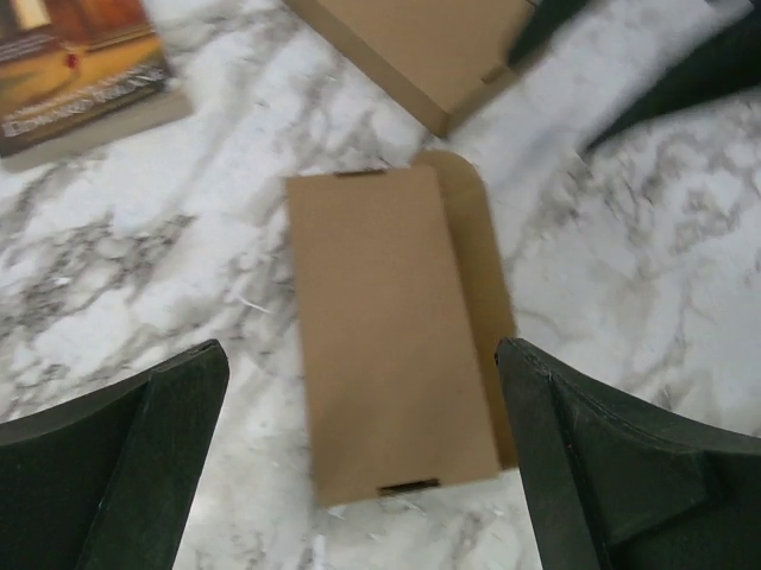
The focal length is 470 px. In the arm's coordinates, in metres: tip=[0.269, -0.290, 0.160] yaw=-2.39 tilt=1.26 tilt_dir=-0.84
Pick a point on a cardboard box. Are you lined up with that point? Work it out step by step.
Cardboard box: pixel (402, 422)
Spot straight below the gripper: (355, 395)
Offset right in the picture ~ 0.024 m
Offset up in the picture ~ -0.013 m
Picture right, in the arm's axes = (cos(yaw), sin(yaw)) = (cos(-2.39), sin(-2.39)) = (-0.731, -0.683)
Picture up, in the arm's axes = (-sin(yaw), cos(yaw)) = (0.683, -0.731)
Move = offset right * picture right + offset up * picture up = 0.024 * (-0.731, -0.683) + (-0.013) * (0.683, -0.731) = (-0.026, -0.007) m
Target = tip + move = (0.269, -0.290) + (-0.026, -0.007) = (0.243, -0.297) m
Distance to move = sqrt((-0.026)**2 + (-0.007)**2) = 0.027 m
Lined up (within 0.02 m)? 0.027 >= 0.02, so no
